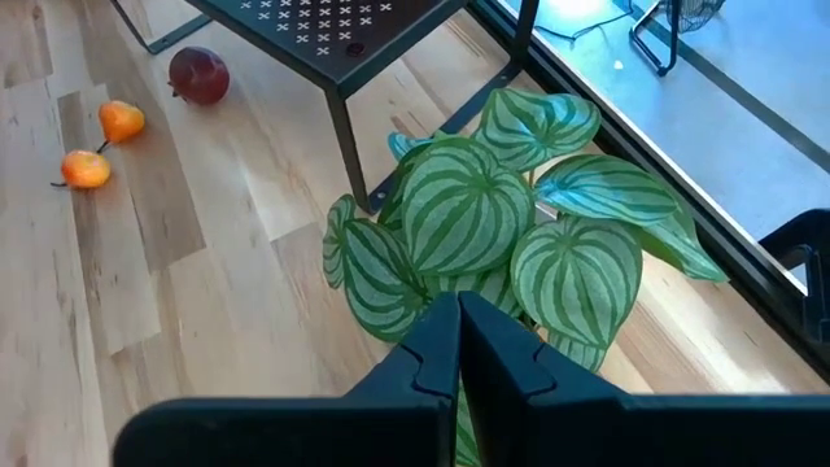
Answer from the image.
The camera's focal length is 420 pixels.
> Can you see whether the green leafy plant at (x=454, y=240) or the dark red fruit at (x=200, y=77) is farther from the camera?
The dark red fruit
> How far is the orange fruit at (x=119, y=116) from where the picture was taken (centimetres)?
Roughly 35.4 centimetres
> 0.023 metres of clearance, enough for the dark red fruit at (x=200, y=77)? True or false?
False
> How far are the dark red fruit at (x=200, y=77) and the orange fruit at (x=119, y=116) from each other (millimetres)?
Roughly 74 millimetres
